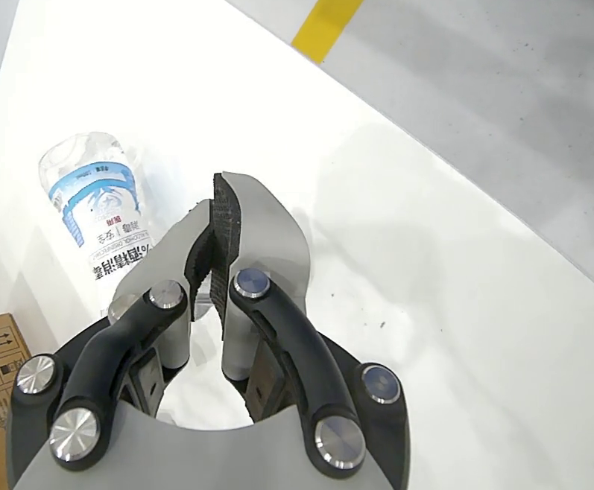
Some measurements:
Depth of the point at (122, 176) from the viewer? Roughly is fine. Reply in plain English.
Somewhere near 21 centimeters.
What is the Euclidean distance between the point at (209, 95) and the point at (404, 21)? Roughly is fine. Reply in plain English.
Somewhere around 69 centimeters.
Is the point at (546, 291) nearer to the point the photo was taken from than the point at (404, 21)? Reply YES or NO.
YES
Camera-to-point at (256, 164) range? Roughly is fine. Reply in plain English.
Close to 21 centimeters.
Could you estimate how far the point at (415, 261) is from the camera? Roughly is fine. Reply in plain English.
The point at (415, 261) sits about 19 centimeters away.
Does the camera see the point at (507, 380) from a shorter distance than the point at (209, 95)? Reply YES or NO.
YES
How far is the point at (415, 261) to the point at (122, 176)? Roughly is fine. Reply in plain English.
Straight line: 18 centimeters.
